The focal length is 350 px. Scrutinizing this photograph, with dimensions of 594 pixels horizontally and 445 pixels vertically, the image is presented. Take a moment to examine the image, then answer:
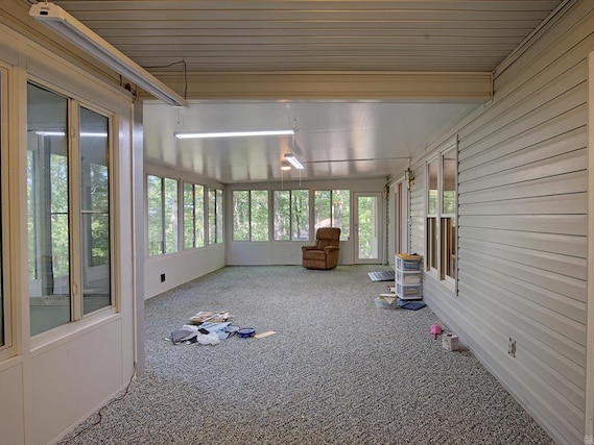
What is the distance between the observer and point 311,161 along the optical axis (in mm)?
6444

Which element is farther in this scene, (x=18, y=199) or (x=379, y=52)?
(x=379, y=52)

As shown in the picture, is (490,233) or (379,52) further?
(490,233)

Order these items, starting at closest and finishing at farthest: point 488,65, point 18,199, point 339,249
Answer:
point 18,199, point 488,65, point 339,249

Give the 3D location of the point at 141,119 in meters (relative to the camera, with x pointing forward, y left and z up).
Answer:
(2.88, 1.27, 0.84)

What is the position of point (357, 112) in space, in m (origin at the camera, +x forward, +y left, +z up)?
(3.48, -0.60, 1.09)

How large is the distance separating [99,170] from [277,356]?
2.16 meters

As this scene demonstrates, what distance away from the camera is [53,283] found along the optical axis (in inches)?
86.6

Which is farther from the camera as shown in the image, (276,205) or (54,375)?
(276,205)

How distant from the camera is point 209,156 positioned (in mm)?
5671

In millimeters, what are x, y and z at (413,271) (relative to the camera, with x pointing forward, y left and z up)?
(5490, -1825, -767)

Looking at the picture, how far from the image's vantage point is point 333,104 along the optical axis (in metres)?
3.23

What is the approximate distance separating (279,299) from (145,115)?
11.1 ft

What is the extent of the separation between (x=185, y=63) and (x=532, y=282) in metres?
2.84

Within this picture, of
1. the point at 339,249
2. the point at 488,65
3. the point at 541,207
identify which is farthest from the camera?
the point at 339,249

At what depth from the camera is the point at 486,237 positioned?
3.00 metres

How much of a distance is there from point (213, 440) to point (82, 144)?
2039 millimetres

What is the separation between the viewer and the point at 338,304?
5.27 metres

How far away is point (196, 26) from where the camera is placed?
6.82ft

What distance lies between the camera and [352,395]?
8.31ft

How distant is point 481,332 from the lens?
10.2 feet

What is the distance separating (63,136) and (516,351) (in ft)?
11.0

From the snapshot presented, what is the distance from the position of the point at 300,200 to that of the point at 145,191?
4.80 m
